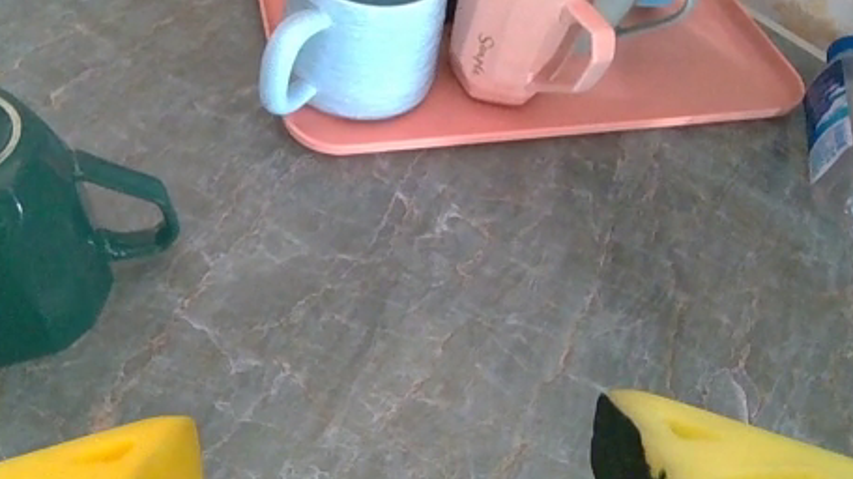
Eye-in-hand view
As viewed by the camera, the gripper fingers sit, relative to the light blue mug @ (x=354, y=43), on the right.
Best lateral move for the gripper to line up with the handle @ (x=285, y=92): left.
